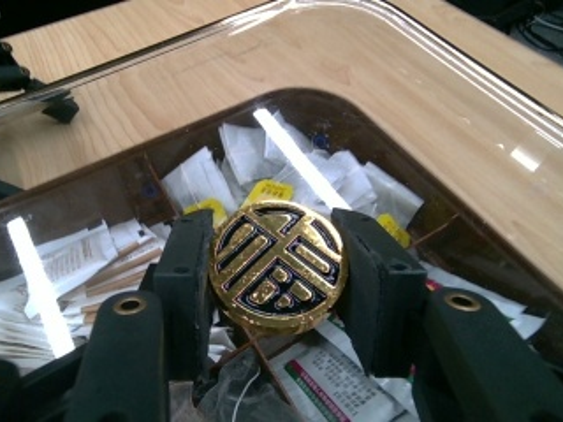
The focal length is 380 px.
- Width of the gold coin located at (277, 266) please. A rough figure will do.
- That'd be about 0.03 metres.
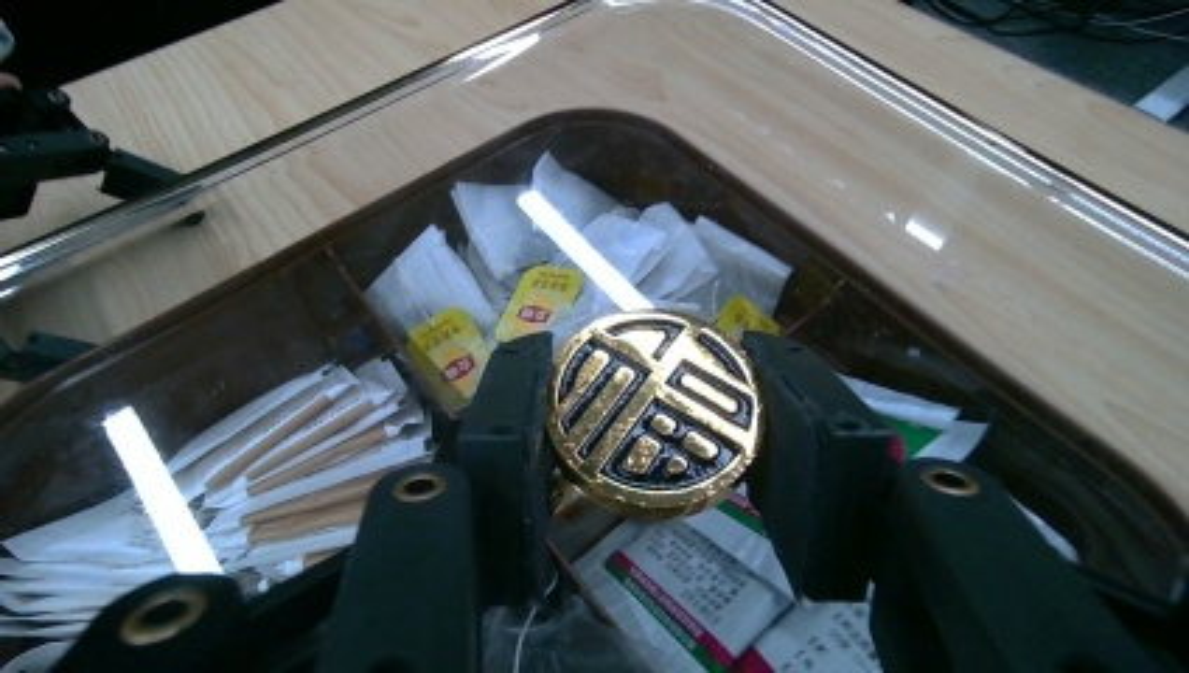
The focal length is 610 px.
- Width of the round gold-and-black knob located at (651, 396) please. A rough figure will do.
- That'd be about 0.03 metres.
